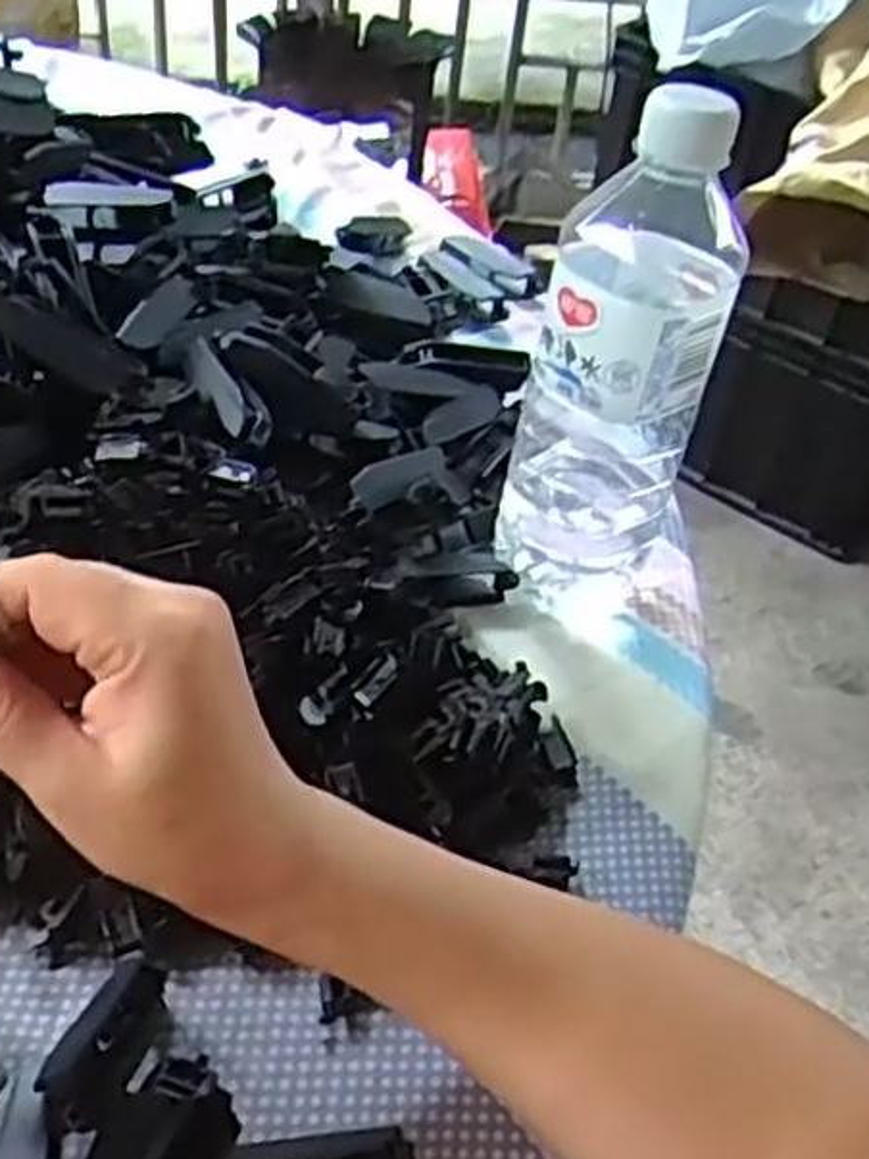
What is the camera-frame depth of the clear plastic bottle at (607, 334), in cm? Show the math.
Opposite edges: (687, 84), (562, 584)
Physical size across the line of sight ~ 20.2 cm
Apparent size = sqrt((687 - 562)**2 + (584 - 84)**2) = 515 px
Focal length ~ 1180 px
Distance = focal length * physical size / apparent size = 1180 * 20.2 / 515 = 46.3 cm
